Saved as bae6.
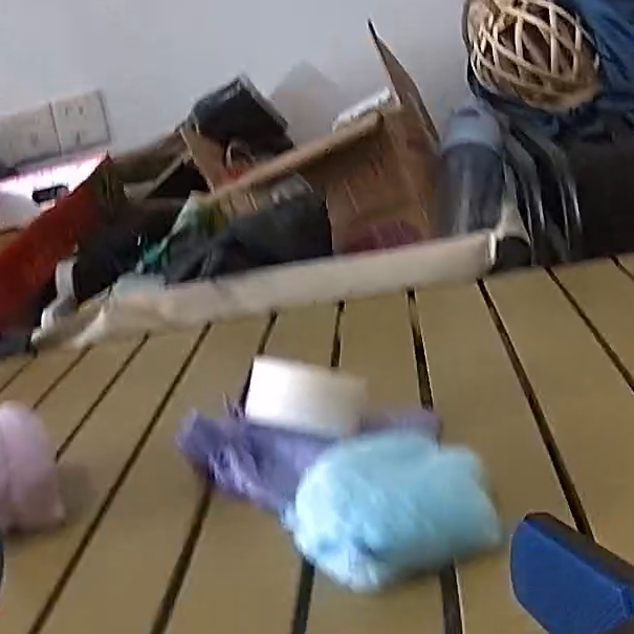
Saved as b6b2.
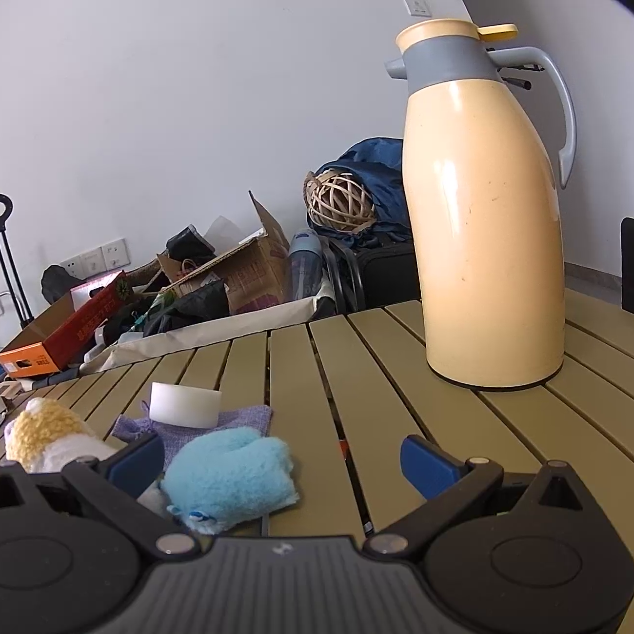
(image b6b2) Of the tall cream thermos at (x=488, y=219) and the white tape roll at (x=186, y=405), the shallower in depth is the tall cream thermos.
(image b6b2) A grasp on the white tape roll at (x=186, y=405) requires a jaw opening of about 3.2 centimeters.
